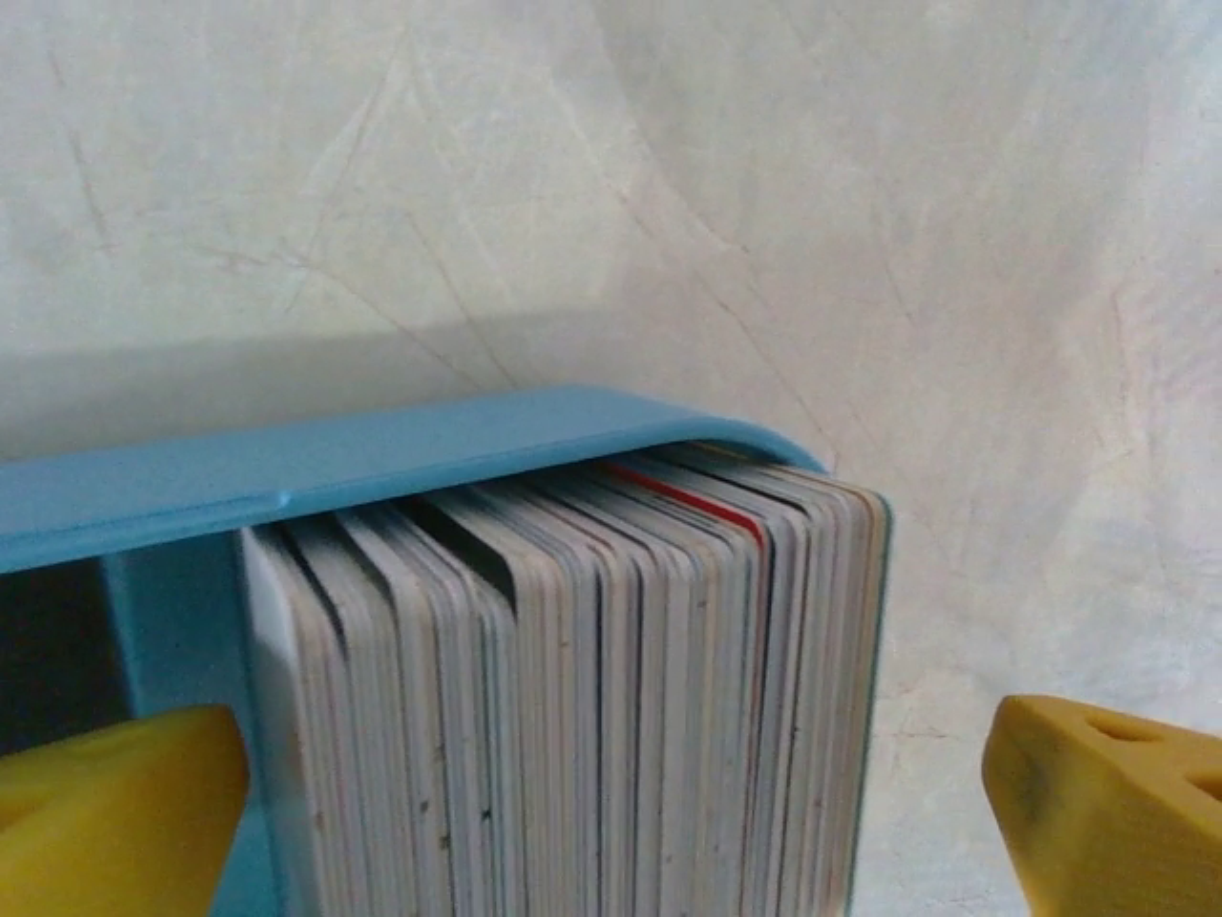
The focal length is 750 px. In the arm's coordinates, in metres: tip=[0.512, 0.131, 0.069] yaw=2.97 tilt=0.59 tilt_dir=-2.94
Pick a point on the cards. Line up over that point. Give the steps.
Cards: pixel (573, 688)
Spot straight below the gripper: (614, 744)
Offset right in the picture ≈ -0.011 m
Offset up in the picture ≈ 0.018 m
Picture right, in the arm's axes = (cos(yaw), sin(yaw)) = (cos(2.97), sin(2.97)) = (-0.985, 0.171)
Picture up, in the arm's axes = (-sin(yaw), cos(yaw)) = (-0.171, -0.985)
Move = offset right × picture right + offset up × picture up = -0.011 × (-0.985, 0.171) + 0.018 × (-0.171, -0.985) = (0.008, -0.020) m
Target = tip + move = (0.512, 0.131) + (0.008, -0.020) = (0.520, 0.111) m
Distance to move = √(0.008² + (-0.020)²) = 0.022 m
Lined up before the move (within 0.02 m)? 0.022 ≥ 0.02, so no
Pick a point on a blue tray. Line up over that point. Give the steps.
Blue tray: pixel (382, 469)
Spot straight below the gripper: (614, 744)
Offset right in the picture ≈ -0.023 m
Offset up in the picture ≈ 0.038 m
Picture right, in the arm's axes = (cos(yaw), sin(yaw)) = (cos(2.97), sin(2.97)) = (-0.985, 0.171)
Picture up, in the arm's axes = (-sin(yaw), cos(yaw)) = (-0.171, -0.985)
Move = offset right × picture right + offset up × picture up = -0.023 × (-0.985, 0.171) + 0.038 × (-0.171, -0.985) = (0.016, -0.041) m
Target = tip + move = (0.512, 0.131) + (0.016, -0.041) = (0.528, 0.090) m
Distance to move = √(0.016² + (-0.041)²) = 0.044 m
Lined up before the move (within 0.02 m)? 0.044 ≥ 0.02, so no
